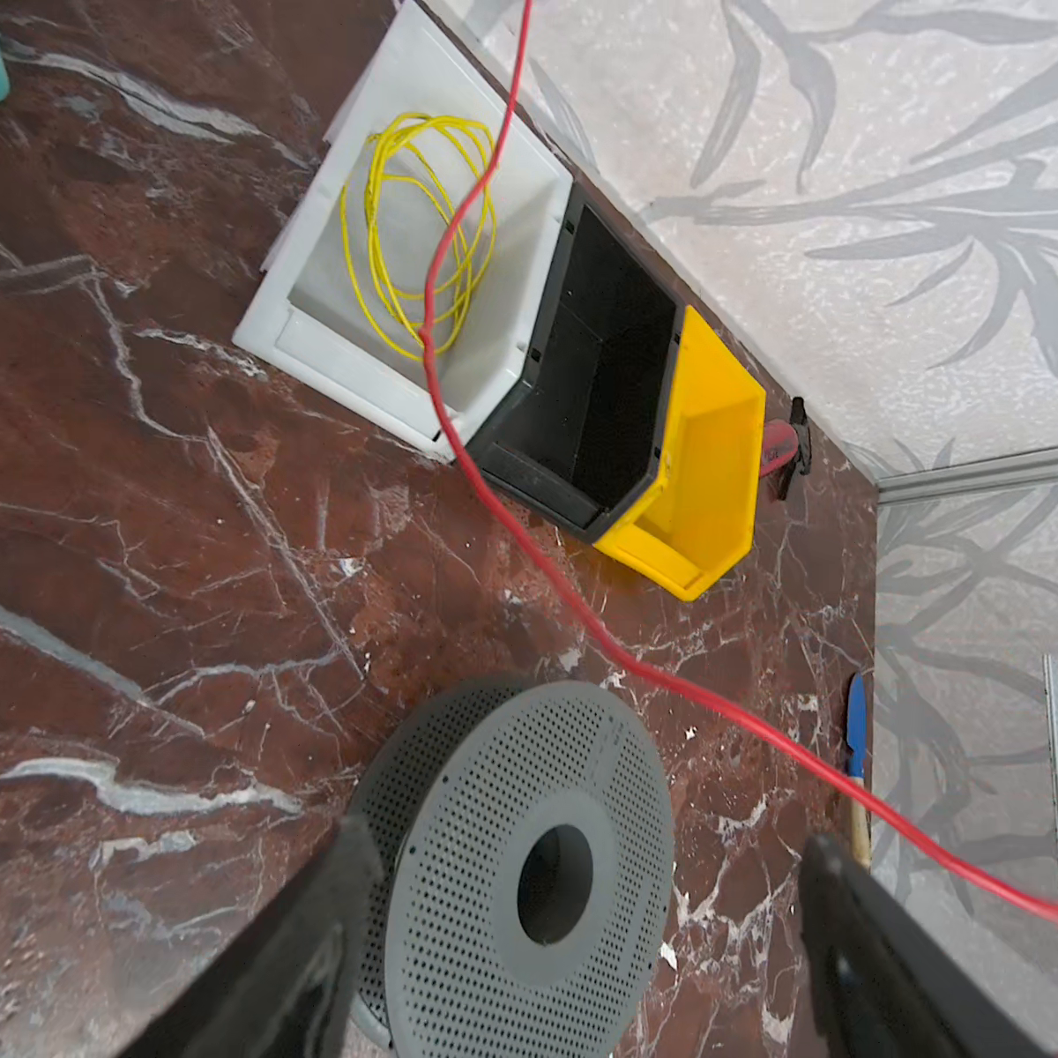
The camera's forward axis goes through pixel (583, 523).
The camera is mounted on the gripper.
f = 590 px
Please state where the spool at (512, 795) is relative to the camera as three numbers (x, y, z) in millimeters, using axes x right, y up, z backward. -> (-36, -130, -307)
